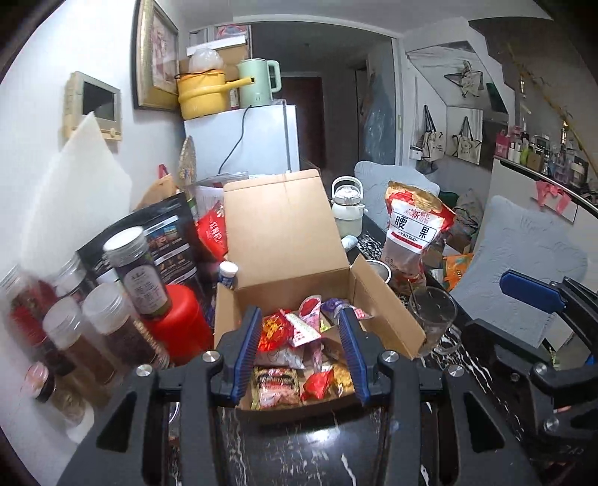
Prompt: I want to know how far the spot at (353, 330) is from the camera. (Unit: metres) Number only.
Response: 0.098

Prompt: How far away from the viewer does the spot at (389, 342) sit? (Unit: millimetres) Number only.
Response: 326

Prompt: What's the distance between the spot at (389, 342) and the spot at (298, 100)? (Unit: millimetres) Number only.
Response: 3848

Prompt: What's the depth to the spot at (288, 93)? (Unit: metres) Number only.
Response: 3.055

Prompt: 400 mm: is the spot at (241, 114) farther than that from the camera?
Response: yes

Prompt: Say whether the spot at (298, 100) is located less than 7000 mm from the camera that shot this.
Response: yes

